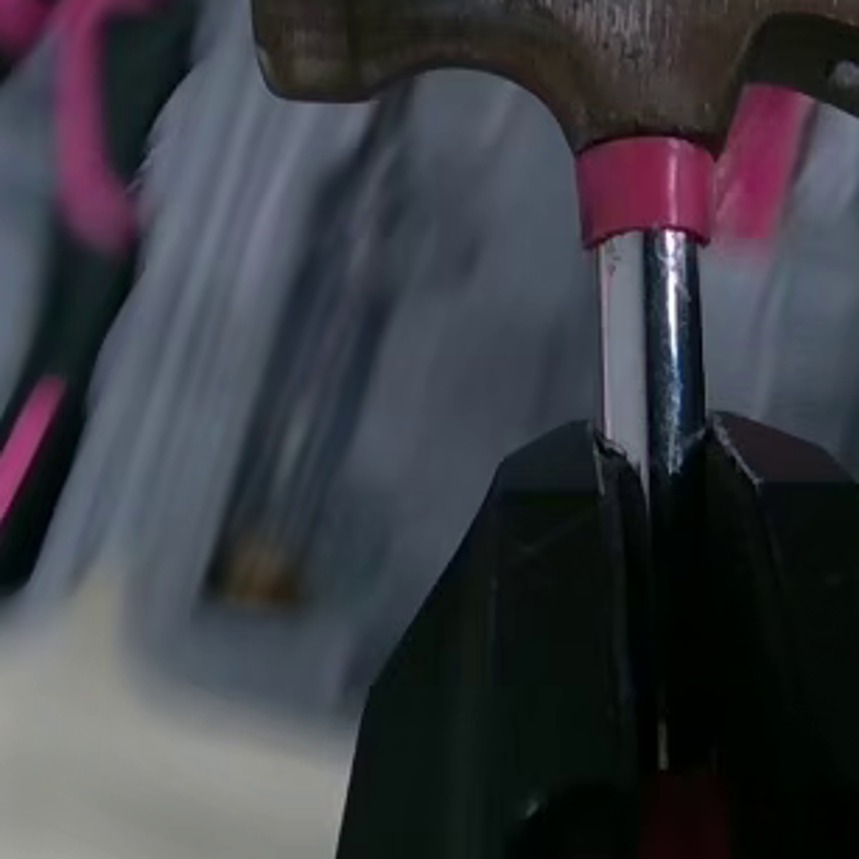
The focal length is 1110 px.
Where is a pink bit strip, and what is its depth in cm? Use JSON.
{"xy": [639, 183], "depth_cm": 9.6}
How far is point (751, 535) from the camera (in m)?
0.073
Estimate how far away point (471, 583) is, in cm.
7.1
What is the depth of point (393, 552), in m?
0.177
